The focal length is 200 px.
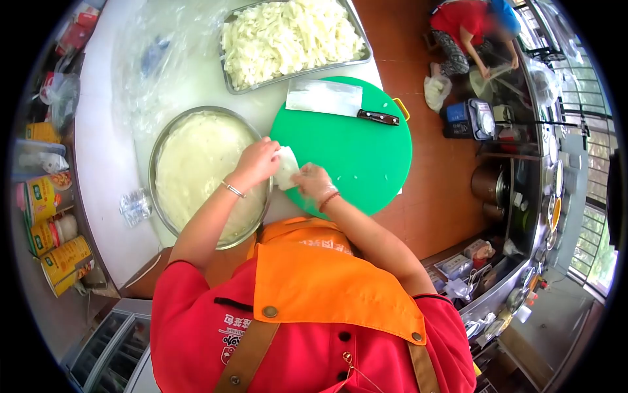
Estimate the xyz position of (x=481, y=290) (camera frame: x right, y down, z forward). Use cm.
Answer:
(120.8, 67.0, 98.0)

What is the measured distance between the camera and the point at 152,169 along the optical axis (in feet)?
1.571

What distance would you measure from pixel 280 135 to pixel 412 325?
50.0 cm

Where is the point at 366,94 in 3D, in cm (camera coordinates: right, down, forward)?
(14.4, -29.6, 50.6)

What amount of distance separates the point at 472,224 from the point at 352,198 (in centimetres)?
162.8

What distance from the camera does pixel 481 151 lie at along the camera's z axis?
145.4 centimetres

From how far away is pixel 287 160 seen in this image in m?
0.480

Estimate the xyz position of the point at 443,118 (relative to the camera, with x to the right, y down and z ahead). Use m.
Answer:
(1.000, -0.631, 1.252)

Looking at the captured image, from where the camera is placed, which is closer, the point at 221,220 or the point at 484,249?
the point at 221,220

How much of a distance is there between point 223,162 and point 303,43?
40.6 centimetres

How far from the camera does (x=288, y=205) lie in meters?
0.590

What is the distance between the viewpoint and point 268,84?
48.3 centimetres

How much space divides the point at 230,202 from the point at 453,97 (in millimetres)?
1785

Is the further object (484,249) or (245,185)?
(484,249)

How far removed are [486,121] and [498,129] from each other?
25.04 inches

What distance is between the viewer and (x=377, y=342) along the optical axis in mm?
164

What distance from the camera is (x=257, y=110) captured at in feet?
1.725

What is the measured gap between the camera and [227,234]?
54.5 centimetres

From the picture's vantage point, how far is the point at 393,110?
0.515 meters

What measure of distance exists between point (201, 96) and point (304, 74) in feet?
1.048
